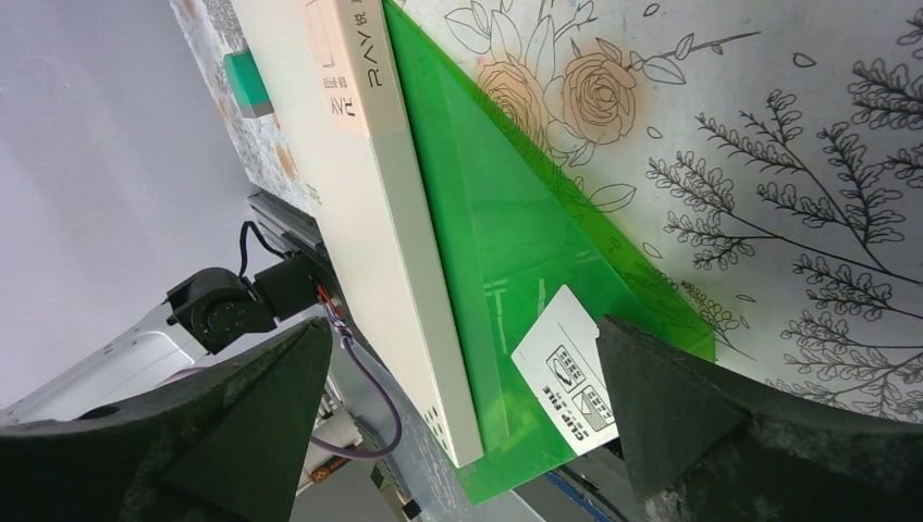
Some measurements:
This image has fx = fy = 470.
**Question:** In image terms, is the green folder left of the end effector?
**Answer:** No

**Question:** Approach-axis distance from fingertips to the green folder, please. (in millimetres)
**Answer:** 42

